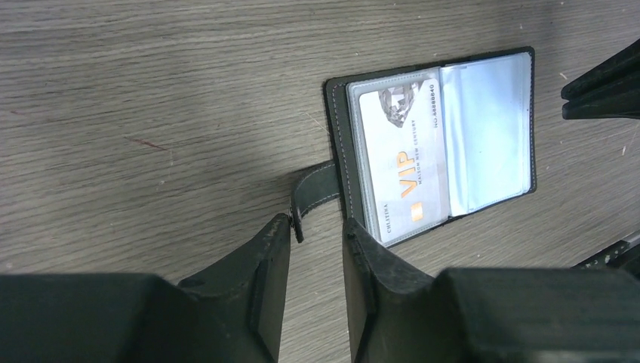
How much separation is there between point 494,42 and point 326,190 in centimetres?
15.0

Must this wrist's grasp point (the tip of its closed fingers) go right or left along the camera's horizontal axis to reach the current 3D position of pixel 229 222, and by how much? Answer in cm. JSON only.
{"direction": "left", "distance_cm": 4.2}

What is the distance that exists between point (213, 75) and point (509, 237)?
0.243 metres

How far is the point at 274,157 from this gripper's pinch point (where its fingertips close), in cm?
4.0

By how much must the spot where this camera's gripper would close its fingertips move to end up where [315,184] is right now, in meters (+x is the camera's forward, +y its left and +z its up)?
(0.025, 0.000, 0.017)

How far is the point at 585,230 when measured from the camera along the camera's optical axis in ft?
0.984

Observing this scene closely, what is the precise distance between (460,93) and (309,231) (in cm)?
12.2

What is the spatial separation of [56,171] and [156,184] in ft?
0.119

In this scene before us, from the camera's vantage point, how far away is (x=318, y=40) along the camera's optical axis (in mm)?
162

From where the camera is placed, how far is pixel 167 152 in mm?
144

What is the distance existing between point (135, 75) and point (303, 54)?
0.249 feet

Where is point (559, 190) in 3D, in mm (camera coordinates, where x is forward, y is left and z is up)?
(271, -201, -5)

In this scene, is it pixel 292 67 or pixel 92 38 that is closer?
pixel 92 38

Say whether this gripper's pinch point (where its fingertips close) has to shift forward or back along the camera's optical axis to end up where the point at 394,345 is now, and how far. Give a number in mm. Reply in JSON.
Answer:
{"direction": "back", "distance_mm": 94}

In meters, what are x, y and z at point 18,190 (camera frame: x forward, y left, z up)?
(0.125, 0.117, -0.003)

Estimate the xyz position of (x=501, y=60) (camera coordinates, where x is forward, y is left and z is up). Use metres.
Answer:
(0.206, -0.116, 0.078)

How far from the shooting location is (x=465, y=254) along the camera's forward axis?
23.8cm

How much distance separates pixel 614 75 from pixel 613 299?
0.196m

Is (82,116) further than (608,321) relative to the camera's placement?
Yes

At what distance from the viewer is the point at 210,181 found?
15.4 cm

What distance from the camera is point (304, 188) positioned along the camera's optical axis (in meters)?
0.171

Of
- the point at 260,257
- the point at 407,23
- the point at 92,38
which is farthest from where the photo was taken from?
the point at 407,23

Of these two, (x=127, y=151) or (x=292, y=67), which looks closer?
(x=127, y=151)

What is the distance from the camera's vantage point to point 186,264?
6.16 inches

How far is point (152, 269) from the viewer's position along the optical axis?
15.1 centimetres

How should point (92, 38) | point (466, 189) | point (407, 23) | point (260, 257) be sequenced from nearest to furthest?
point (260, 257)
point (92, 38)
point (407, 23)
point (466, 189)

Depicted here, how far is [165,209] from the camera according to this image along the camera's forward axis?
148 mm
